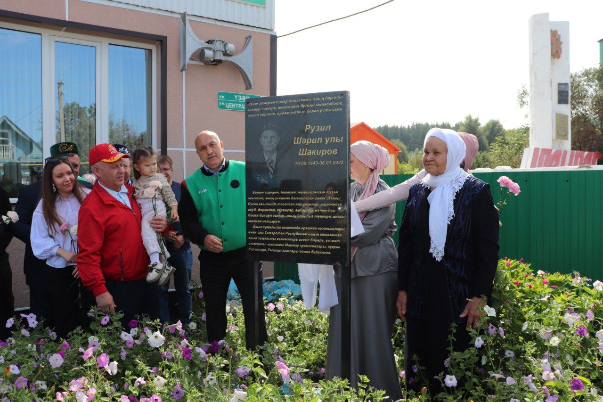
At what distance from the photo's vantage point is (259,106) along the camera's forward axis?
3.14 m

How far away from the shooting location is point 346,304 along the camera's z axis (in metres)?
2.95

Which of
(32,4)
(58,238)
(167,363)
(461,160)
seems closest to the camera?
(167,363)

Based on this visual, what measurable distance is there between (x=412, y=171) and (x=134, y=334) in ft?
167

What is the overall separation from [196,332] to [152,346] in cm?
194

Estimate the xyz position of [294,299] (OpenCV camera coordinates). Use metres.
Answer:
(-0.09, 1.23, 6.16)

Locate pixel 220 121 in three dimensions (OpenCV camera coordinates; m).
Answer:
(-1.09, -1.06, 6.64)

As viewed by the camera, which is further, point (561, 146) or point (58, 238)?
point (561, 146)

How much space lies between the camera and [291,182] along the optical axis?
3041mm

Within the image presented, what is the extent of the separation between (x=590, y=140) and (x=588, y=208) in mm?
25767

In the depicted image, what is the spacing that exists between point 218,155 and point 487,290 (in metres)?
2.04

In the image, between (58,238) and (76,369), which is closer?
(76,369)

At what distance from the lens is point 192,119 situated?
643 cm

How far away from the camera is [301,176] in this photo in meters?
3.01

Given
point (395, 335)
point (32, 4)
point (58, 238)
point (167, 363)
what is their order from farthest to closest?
point (32, 4)
point (395, 335)
point (58, 238)
point (167, 363)

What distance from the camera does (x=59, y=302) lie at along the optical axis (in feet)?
12.1

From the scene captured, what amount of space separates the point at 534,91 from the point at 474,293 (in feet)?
36.9

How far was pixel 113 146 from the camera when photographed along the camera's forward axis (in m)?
3.50

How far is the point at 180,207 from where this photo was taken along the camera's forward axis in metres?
3.72

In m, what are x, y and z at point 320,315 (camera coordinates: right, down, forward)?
(0.19, 1.18, 5.09)

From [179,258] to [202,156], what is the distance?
1.85 meters

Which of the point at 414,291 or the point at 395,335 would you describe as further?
the point at 395,335

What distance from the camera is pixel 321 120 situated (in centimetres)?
292
